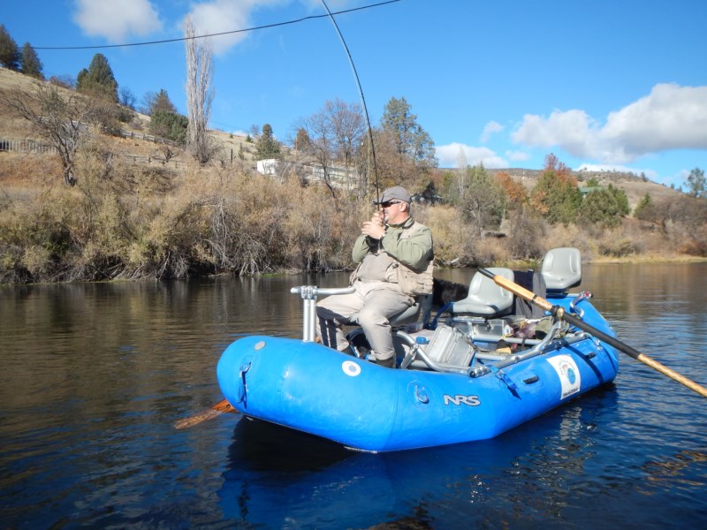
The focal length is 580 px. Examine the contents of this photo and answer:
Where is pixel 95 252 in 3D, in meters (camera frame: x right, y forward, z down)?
(-11.77, 26.39, -0.59)

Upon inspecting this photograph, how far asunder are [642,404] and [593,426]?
107cm

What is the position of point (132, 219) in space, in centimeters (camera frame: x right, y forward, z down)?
(-1042, 2719, -214)

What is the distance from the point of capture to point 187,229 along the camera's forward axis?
28.7m

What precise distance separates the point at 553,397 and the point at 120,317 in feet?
33.9

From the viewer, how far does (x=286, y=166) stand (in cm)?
4312

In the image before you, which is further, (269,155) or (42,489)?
(269,155)

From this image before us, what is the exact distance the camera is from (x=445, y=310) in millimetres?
6938

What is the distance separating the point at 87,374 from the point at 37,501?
12.4ft

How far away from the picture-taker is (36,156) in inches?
1566

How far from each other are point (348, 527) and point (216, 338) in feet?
22.9

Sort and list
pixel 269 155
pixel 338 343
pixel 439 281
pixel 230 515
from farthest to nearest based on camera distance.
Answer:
1. pixel 269 155
2. pixel 439 281
3. pixel 338 343
4. pixel 230 515

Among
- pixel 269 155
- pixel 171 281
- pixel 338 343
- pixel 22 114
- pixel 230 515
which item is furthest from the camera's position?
pixel 269 155

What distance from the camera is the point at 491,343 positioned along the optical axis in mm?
7008

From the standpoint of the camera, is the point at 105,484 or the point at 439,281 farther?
the point at 439,281

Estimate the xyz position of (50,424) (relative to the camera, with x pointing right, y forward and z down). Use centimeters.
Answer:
(-280, 534, 148)

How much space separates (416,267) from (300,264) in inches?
1131

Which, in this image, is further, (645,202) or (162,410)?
(645,202)

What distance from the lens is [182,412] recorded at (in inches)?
227

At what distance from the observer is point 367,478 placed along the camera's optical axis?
4234 millimetres

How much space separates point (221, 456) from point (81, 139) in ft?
111

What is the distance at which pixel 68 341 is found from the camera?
979 cm

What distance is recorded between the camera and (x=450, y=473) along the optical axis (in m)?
4.36
